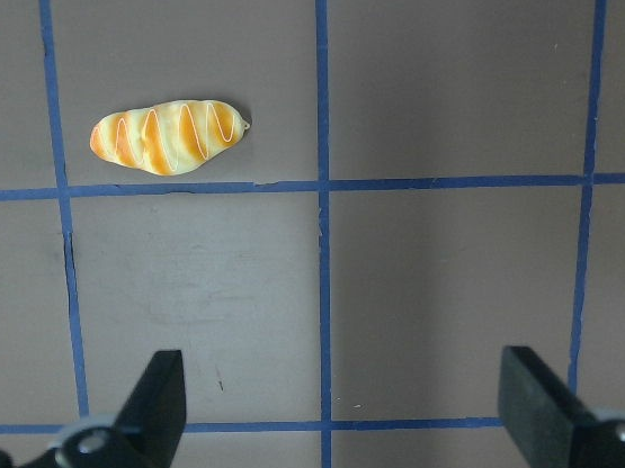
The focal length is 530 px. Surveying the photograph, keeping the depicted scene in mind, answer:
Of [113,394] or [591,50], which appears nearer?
[591,50]

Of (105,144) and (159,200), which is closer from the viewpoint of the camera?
(105,144)

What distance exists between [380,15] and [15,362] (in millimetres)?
475

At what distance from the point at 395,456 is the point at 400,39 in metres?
0.399

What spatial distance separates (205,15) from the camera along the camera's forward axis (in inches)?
17.82

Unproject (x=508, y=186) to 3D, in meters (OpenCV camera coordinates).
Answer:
(0.178, -0.044, 0.481)

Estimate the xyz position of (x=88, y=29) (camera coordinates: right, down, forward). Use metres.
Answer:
(-0.195, -0.178, 0.455)

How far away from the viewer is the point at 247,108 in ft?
1.534

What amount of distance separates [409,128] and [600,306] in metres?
0.250

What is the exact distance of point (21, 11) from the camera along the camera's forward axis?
452 mm

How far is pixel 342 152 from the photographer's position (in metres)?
0.475

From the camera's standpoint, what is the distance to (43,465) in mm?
99

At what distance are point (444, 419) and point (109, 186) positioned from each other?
0.392 meters

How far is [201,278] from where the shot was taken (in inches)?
19.57

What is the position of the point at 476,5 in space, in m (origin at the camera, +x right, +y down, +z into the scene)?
(0.141, -0.197, 0.452)

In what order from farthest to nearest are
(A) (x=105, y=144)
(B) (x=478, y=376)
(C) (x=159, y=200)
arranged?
1. (B) (x=478, y=376)
2. (C) (x=159, y=200)
3. (A) (x=105, y=144)

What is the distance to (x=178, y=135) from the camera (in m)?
0.439

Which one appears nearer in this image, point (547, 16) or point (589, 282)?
point (547, 16)

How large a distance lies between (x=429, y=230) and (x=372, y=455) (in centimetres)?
23.5

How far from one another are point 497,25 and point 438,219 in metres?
0.176

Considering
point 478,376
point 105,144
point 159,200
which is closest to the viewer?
point 105,144

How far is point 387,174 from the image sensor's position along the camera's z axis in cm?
47.9

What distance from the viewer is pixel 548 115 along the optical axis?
1.538 feet
